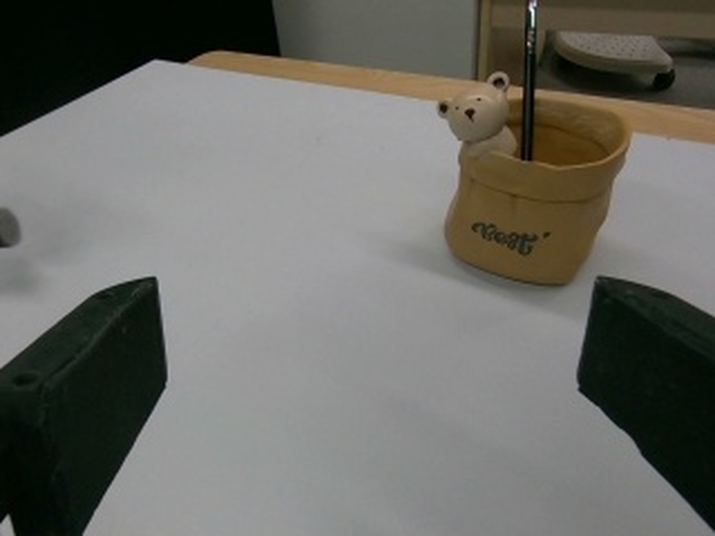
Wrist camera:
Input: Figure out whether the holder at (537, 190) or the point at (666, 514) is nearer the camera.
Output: The point at (666, 514)
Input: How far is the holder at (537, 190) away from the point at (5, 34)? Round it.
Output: About 1.32 m
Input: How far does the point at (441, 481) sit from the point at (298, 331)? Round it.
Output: About 0.11 m
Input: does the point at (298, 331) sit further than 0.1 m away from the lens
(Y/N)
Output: Y
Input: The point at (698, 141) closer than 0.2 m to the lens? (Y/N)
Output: N
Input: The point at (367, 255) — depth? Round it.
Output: About 0.31 m
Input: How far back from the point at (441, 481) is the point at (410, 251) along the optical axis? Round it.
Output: About 0.10 m
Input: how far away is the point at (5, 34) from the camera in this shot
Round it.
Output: About 1.06 m
